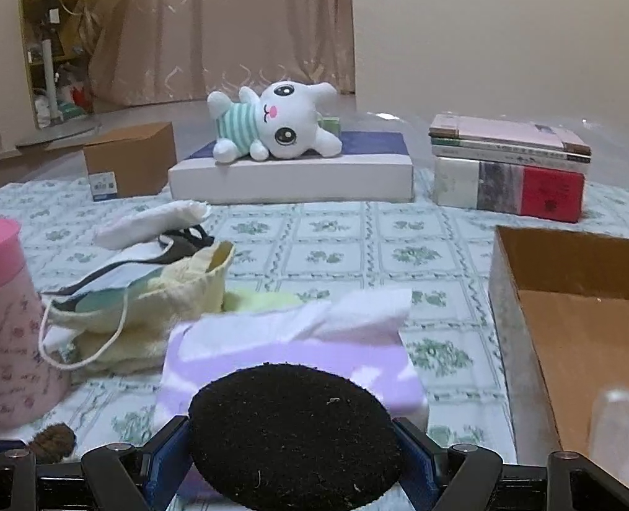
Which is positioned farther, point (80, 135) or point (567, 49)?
point (80, 135)

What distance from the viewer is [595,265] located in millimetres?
383

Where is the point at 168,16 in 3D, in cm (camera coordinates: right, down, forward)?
(-69.9, -121.9, 202.6)

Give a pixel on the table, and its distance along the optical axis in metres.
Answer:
[354,234], 0.546 metres

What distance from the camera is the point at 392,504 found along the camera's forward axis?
0.708ft

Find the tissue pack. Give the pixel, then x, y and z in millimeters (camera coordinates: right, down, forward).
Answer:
[292,345], at (-11, 46, 234)

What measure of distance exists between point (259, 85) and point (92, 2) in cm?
90.0

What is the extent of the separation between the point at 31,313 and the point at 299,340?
0.642 ft

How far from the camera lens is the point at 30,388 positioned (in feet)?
0.91

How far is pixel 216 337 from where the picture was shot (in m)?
0.25

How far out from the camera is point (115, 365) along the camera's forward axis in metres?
0.33

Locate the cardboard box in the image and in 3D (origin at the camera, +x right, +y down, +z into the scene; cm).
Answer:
(602,333), at (25.0, 5.9, 34.2)

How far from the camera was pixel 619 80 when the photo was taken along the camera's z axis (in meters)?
1.28

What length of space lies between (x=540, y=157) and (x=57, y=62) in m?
2.18

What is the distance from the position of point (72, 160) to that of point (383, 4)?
1015 mm

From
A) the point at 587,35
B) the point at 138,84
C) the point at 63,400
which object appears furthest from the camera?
the point at 138,84

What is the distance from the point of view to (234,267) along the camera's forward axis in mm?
483

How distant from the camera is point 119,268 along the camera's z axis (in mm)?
356

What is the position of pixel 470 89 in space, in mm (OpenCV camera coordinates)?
(499, -544, 1375)

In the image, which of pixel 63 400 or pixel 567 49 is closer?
pixel 63 400
